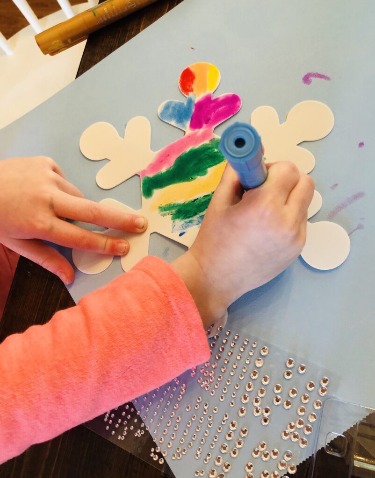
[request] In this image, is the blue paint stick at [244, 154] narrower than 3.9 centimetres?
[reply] yes
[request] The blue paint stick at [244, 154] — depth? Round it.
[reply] 30 centimetres
